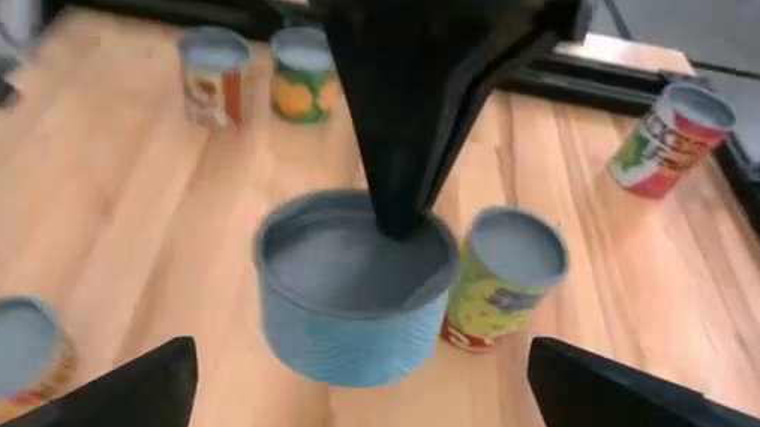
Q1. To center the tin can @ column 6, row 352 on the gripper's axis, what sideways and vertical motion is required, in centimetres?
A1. Left by 19.1 cm; down by 8.4 cm.

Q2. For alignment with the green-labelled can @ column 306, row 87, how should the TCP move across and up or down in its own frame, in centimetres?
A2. Left by 2.7 cm; up by 5.8 cm.

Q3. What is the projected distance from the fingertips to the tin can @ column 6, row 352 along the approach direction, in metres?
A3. 0.144 m.

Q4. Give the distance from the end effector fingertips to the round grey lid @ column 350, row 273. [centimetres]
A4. 5.9 cm.

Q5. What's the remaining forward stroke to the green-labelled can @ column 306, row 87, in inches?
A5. 14.7 in.

